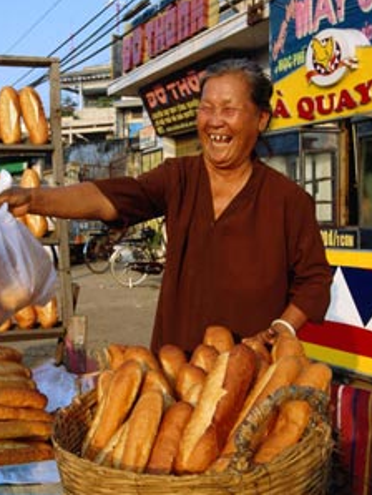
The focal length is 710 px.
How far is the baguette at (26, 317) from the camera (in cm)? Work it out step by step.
Edge pixels: (13, 318), (36, 318)
Actual size ~ 12.7 cm
Size in pixels = 36 - 13 = 23 px
Distance = focal length * actual size / size in pixels = 710 * 12.7 / 23 = 392.0 cm
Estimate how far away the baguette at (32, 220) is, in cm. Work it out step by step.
Edge pixels: (27, 168), (39, 238)
Actual size ~ 39.0 cm
Size in pixels = sqrt((39 - 27)**2 + (238 - 168)**2) = 71 px
Distance = focal length * actual size / size in pixels = 710 * 39.0 / 71 = 390.0 cm
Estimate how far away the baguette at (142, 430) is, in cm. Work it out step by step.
Edge pixels: (154, 390), (128, 470)
Actual size ~ 17.2 cm
Size in pixels = sqrt((154 - 128)**2 + (470 - 390)**2) = 84 px
Distance = focal length * actual size / size in pixels = 710 * 17.2 / 84 = 145.4 cm
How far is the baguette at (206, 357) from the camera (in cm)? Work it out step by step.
Edge pixels: (211, 345), (199, 368)
Actual size ~ 6.3 cm
Size in pixels = sqrt((211 - 199)**2 + (368 - 345)**2) = 26 px
Distance = focal length * actual size / size in pixels = 710 * 6.3 / 26 = 172.0 cm
